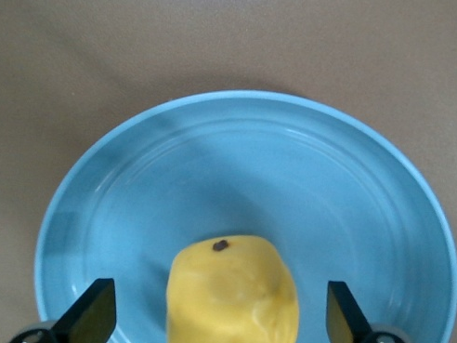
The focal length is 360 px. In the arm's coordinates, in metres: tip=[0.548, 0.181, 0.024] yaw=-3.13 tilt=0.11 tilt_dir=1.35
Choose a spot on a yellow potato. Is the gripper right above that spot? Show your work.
Yellow potato: at (232, 304)
Spot straight below the gripper: (224, 288)
Error right in the image ≈ 0.006 m
Error up in the image ≈ 0.009 m, ignoring height (the point only appears below the landing spot because of the viewpoint)
Image right, in the arm's axes = (cos(yaw), sin(yaw)) = (cos(-3.13), sin(-3.13)) = (-1.000, -0.012)
Image up, in the arm's axes = (-sin(yaw), cos(yaw)) = (0.012, -1.000)
Move = error right * image right + error up * image up = 0.006 * (-1.000, -0.012) + 0.009 * (0.012, -1.000) = (-0.006, -0.009) m
Goal = tip + move = (0.548, 0.181) + (-0.006, -0.009) = (0.542, 0.172) m
Distance to move = sqrt((-0.006)^2 + (-0.009)^2) = 0.011 m
Lined up (within 0.02 m)? 0.011 < 0.02, so yes
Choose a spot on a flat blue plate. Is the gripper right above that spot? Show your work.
Flat blue plate: at (246, 157)
Spot straight below the gripper: (224, 288)
Error right in the image ≈ 0.011 m
Error up in the image ≈ 0.058 m
Image right, in the arm's axes = (cos(yaw), sin(yaw)) = (cos(-3.13), sin(-3.13)) = (-1.000, -0.012)
Image up, in the arm's axes = (-sin(yaw), cos(yaw)) = (0.012, -1.000)
Move = error right * image right + error up * image up = 0.011 * (-1.000, -0.012) + 0.058 * (0.012, -1.000) = (-0.010, -0.058) m
Goal = tip + move = (0.548, 0.181) + (-0.010, -0.058) = (0.538, 0.123) m
Distance to move = sqrt((-0.010)^2 + (-0.058)^2) = 0.059 m
Lined up (within 0.02 m)? 0.059 >= 0.02, so no
